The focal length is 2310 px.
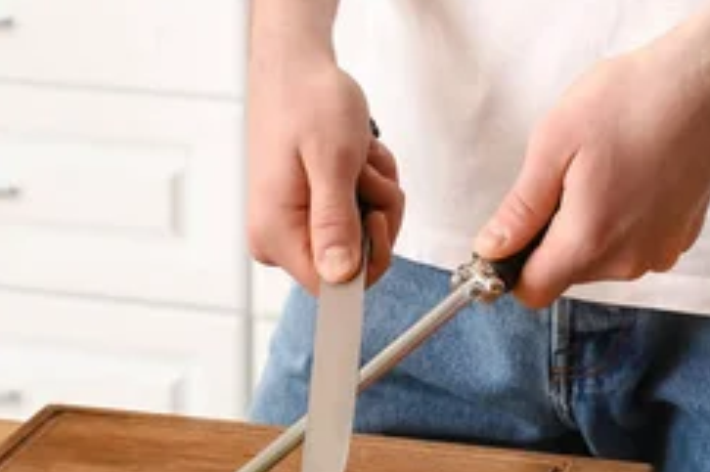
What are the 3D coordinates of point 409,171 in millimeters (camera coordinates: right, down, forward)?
(30, -36, 1295)

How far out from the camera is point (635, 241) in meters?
1.02

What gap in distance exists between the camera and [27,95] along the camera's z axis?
95.9 inches

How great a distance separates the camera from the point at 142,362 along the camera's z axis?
8.16 ft

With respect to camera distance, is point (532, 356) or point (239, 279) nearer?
point (532, 356)

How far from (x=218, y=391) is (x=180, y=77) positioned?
13.4 inches

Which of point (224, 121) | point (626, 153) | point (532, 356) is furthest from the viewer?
point (224, 121)

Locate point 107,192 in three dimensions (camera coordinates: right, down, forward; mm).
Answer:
(-263, -47, 2443)

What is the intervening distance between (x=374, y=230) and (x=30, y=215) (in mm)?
1447

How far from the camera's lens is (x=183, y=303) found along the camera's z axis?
245cm

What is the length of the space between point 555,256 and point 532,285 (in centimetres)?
2

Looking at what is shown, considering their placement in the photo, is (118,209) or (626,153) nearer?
(626,153)

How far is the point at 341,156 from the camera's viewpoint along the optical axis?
1.06 m

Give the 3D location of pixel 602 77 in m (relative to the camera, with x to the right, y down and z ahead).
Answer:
(0.11, -0.07, 1.00)

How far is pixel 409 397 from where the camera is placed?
4.13 feet

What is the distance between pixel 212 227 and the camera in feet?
7.96

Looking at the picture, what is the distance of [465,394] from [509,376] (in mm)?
32

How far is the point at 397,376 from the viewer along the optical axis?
4.14 ft

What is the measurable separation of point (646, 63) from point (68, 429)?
0.35 m

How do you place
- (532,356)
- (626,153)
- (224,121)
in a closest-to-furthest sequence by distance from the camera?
(626,153), (532,356), (224,121)

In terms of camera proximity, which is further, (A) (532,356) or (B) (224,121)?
(B) (224,121)

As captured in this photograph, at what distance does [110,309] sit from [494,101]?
4.18 ft

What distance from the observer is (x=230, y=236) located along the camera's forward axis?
95.0 inches
